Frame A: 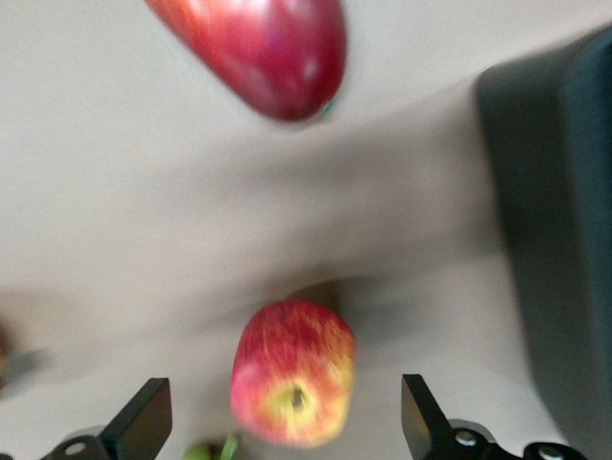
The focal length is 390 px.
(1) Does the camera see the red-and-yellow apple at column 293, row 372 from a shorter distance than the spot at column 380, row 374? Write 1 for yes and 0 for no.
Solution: 1
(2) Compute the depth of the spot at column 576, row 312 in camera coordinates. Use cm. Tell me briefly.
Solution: It's 15.5 centimeters away.
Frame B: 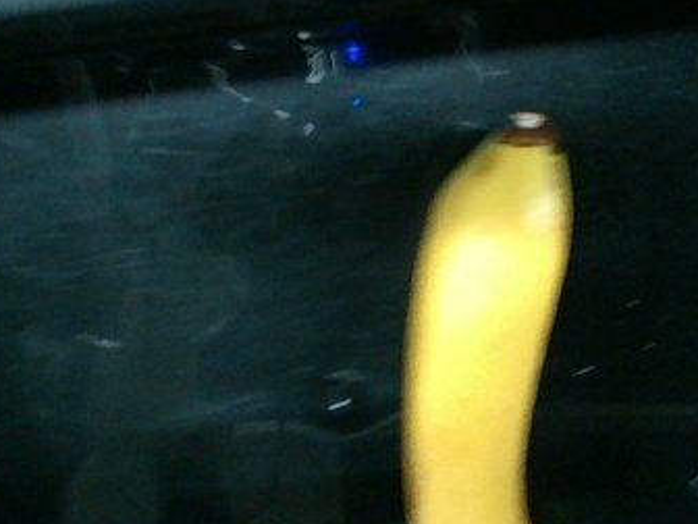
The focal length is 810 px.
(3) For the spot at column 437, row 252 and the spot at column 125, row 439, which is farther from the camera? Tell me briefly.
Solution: Farther: the spot at column 125, row 439
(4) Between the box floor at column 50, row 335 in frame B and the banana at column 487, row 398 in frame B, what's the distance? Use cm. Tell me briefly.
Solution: Close to 13.2 centimeters.
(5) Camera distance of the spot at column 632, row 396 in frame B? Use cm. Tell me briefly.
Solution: Maybe 25.1 centimeters.
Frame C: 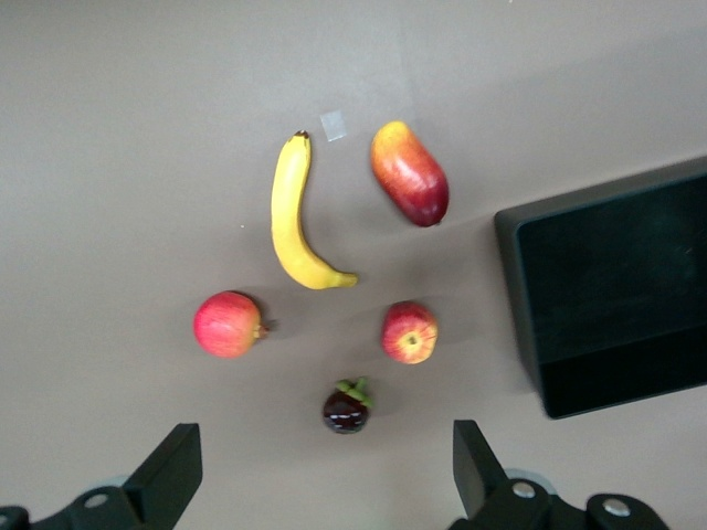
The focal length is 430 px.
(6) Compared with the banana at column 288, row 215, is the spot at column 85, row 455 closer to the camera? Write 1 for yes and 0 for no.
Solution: 0
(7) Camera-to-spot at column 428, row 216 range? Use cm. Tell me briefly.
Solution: About 47.2 centimeters.
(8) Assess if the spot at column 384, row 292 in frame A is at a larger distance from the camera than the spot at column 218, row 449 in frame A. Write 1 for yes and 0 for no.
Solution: 0
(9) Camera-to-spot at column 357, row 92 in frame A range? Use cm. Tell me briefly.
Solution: Close to 19.9 centimeters.
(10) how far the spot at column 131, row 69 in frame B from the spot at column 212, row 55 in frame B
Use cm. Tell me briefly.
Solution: 2.2 centimeters or so.
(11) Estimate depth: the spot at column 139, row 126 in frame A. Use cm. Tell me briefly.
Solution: About 20.7 centimeters from the camera.
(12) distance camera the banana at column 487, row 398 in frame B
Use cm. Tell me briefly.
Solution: I'd estimate 21.4 centimeters.
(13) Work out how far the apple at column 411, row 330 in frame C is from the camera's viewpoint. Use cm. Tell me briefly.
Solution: Roughly 49.8 centimeters.
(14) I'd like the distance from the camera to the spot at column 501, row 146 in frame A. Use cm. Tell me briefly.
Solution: 18.2 centimeters.
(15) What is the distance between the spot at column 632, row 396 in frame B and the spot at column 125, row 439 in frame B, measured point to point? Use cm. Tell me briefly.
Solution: My estimate is 16.3 centimeters.
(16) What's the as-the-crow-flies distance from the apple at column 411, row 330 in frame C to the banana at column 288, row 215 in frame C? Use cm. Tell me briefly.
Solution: approx 19.3 centimeters
